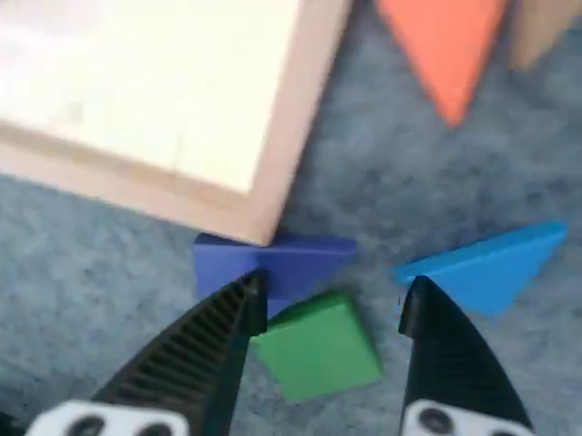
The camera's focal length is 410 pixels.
Depth check: which is nearer the camera, the light blue triangle at (486, 269) or the orange triangle at (443, 42)?
(A) the orange triangle
(B) the light blue triangle
Answer: A
Find the true width of the green square at (316, 345).
(A) 3.6 centimeters
(B) 1.7 centimeters
Answer: A
Any idea how far the green square at (316, 345) is from the tray at (300, 119)?
(A) 13.7 centimeters
(B) 24.5 centimeters
(C) 7.7 centimeters
(D) 43.8 centimeters
Answer: C
